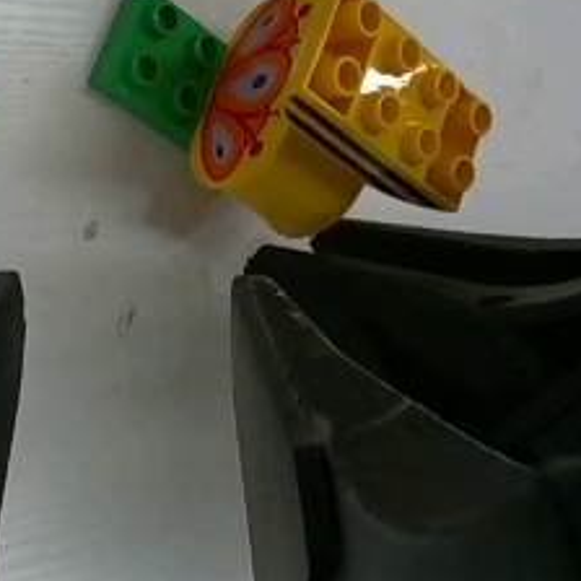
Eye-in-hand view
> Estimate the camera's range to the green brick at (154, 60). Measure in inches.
10.8 inches
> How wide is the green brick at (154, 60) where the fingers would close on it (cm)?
3.2 centimeters
